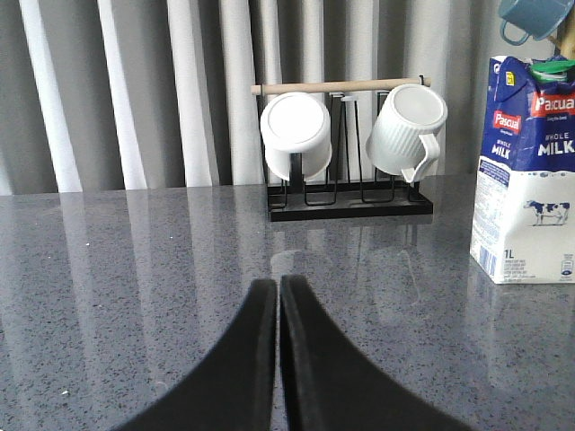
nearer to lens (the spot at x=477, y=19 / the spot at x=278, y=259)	spot at x=278, y=259
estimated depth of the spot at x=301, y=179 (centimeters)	56.3
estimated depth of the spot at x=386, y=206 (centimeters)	59.2
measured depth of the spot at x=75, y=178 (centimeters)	76.3
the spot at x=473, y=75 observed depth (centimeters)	78.8
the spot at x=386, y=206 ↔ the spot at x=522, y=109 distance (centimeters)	23.9
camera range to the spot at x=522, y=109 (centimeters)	38.1
